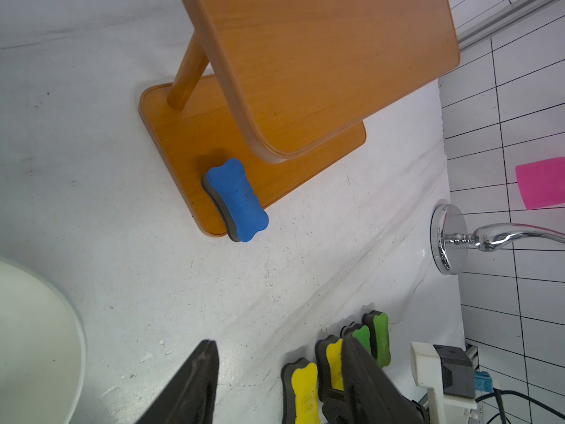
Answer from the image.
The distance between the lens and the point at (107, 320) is 6.9 inches.
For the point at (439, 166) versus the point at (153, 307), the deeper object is the point at (439, 166).
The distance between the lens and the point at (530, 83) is 21.3 inches.
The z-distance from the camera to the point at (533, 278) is 21.5 inches.
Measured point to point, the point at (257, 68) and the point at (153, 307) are 7.4 inches apart.
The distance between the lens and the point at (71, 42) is 6.9 inches.
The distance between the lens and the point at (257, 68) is 4.1 inches.
